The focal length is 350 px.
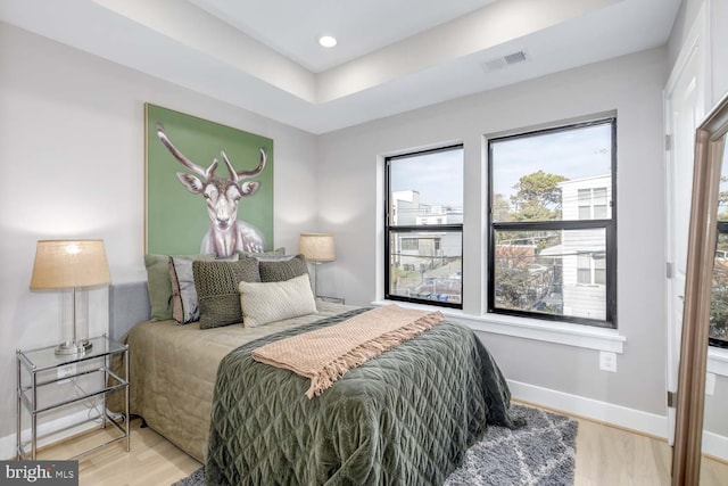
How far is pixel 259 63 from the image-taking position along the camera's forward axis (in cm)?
264

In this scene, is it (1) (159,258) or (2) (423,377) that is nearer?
(2) (423,377)

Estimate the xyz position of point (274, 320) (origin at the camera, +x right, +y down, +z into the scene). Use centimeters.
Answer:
(-58, 50, 231)

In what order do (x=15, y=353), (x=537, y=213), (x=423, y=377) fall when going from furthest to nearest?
1. (x=537, y=213)
2. (x=15, y=353)
3. (x=423, y=377)

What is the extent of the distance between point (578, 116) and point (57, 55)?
11.2 ft

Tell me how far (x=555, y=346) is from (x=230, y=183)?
2903 millimetres

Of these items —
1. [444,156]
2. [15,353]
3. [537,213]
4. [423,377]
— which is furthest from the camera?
[444,156]

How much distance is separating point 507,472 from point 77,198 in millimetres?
2981

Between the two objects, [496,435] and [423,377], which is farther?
[496,435]

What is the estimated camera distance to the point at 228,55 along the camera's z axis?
2432 mm

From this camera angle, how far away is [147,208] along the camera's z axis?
2566 mm

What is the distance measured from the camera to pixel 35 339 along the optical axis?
6.92 feet

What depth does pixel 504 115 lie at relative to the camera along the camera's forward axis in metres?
2.79

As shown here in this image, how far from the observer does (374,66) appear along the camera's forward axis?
278 cm

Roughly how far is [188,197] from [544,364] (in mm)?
3004

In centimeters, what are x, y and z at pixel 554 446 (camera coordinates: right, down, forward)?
(111, 119, 206)

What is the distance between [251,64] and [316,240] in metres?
1.61

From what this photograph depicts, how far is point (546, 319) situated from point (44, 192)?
348 centimetres

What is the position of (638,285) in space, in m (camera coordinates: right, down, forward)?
(1.76, 0.27, 2.27)

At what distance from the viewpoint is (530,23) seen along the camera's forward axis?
2.10 m

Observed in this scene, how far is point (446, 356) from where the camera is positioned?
6.19 ft

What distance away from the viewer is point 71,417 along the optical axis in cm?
225

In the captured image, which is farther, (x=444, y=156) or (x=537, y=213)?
(x=444, y=156)
